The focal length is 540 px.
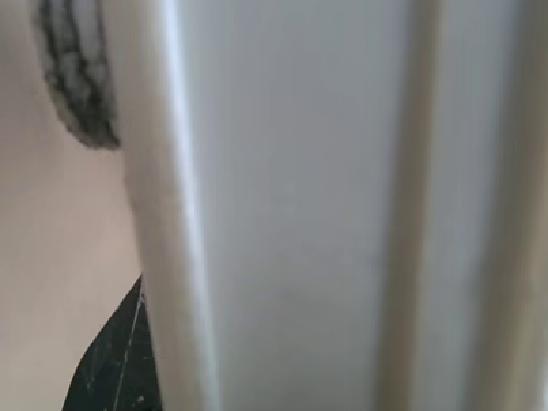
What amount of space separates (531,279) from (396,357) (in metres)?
0.018

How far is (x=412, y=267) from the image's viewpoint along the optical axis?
6.5 cm

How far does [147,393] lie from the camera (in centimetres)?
6.4

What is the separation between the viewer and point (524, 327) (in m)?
0.066

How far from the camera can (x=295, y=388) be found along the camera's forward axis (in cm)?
6.5

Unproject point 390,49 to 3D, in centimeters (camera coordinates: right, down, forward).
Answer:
(1.3, -1.7, 6.0)

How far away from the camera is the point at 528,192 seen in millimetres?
64

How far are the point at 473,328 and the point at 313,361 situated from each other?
20 mm

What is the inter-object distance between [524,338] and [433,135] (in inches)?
1.08

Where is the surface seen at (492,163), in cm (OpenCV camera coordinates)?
(2.5, -0.5, 6.3)

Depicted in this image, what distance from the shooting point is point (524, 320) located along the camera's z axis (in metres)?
0.066

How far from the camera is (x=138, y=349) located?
2.75 inches

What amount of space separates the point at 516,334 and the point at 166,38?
0.054 meters

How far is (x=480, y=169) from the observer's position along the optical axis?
63mm

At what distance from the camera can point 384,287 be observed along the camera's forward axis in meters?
0.065

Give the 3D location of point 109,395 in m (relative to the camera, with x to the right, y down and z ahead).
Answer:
(-0.020, 0.023, 0.065)
